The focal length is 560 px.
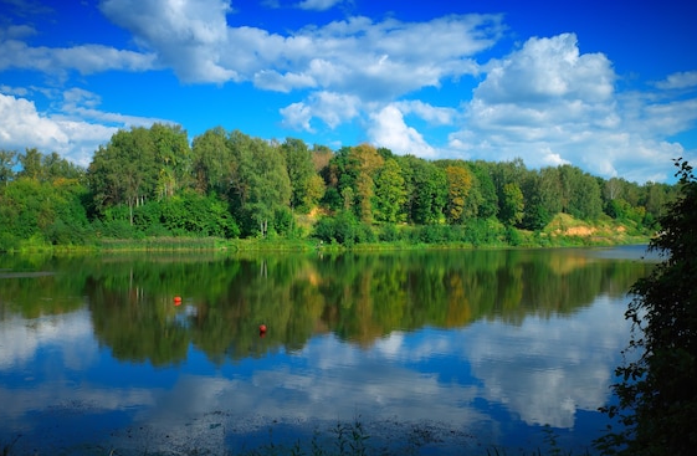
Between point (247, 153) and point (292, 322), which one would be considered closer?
point (292, 322)

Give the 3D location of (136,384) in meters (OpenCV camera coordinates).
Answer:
(-5.66, 4.17, 15.01)

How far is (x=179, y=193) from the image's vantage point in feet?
258

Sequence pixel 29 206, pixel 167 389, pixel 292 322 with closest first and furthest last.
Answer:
pixel 167 389
pixel 292 322
pixel 29 206

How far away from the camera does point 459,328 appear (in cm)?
2305

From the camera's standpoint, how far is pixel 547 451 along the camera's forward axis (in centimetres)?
1068

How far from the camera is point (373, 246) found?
254ft

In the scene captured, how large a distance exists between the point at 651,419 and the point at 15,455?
10.4 m

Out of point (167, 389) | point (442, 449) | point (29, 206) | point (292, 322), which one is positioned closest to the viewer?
point (442, 449)

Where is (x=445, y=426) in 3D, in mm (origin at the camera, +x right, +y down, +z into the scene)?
(2078, 4263, 11895)

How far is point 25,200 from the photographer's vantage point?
67.1 metres

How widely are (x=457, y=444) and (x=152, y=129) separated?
7567cm

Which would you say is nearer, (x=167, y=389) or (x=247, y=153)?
(x=167, y=389)

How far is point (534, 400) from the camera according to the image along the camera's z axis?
13.8 meters

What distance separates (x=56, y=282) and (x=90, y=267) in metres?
10.7

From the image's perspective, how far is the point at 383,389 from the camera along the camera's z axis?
14630 mm

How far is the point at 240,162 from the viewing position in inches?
2980

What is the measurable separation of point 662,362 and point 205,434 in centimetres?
912

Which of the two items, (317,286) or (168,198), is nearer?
(317,286)

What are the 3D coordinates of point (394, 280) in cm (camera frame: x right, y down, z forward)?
(330, 375, 4001)

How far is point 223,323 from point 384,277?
19.7m

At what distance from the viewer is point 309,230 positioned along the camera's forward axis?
79.9m

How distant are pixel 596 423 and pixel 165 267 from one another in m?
40.9
